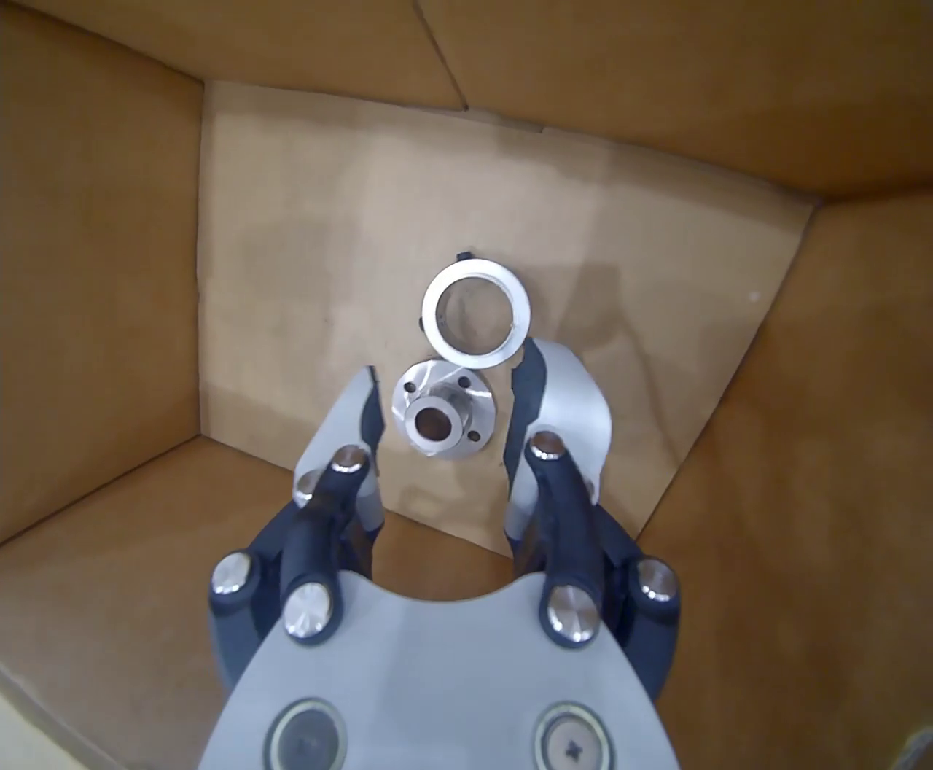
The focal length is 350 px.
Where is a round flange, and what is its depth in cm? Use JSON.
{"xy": [442, 405], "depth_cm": 16.6}
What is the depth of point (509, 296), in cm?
15.3
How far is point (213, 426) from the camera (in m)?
0.240
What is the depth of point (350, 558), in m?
0.074
